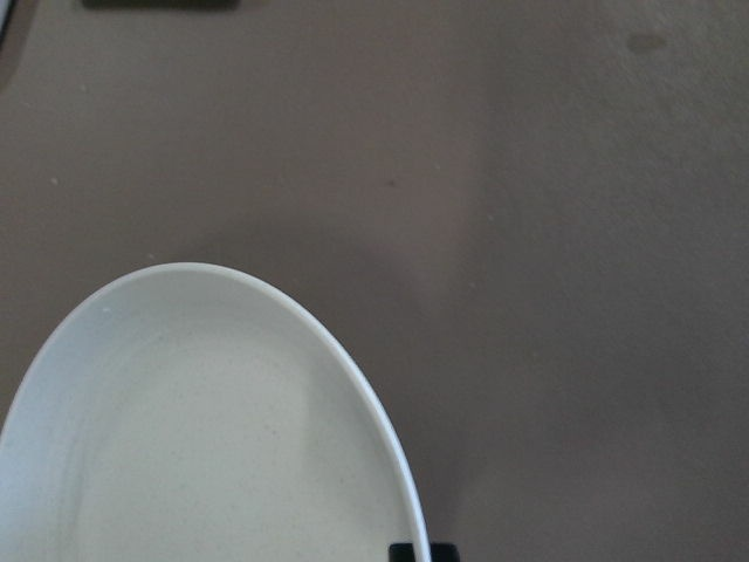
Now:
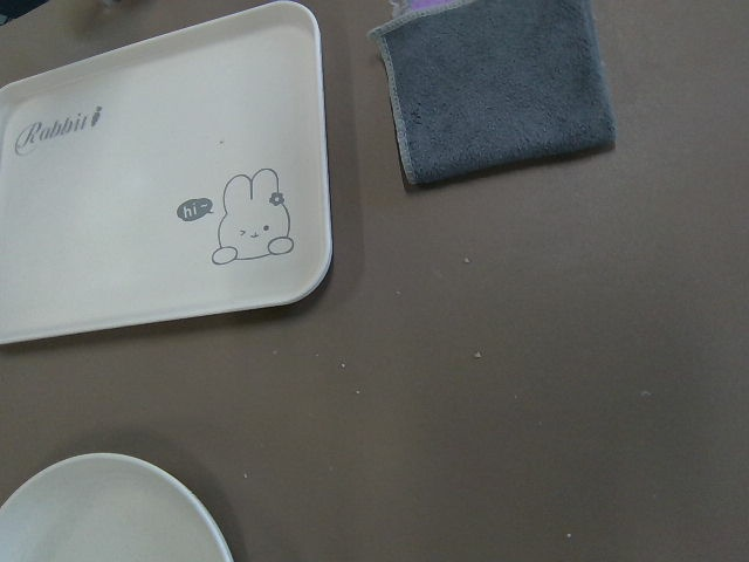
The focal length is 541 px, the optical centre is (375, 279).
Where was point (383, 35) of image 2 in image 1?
out of view
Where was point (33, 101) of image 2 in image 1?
out of view
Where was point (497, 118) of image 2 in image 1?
out of view
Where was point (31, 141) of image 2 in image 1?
out of view
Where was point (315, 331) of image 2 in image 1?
out of view
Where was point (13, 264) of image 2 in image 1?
out of view
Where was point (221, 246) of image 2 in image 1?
out of view
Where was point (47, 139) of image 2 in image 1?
out of view
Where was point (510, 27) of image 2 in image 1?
out of view
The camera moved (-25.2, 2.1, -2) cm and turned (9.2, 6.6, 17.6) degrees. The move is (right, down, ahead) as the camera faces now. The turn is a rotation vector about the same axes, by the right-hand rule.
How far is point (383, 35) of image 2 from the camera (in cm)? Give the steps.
Same point in image 1: out of view, so can't triangulate
Depth ~ 35.7 cm
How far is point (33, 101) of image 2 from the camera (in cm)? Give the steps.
Same point in image 1: out of view, so can't triangulate
Depth ~ 45.4 cm
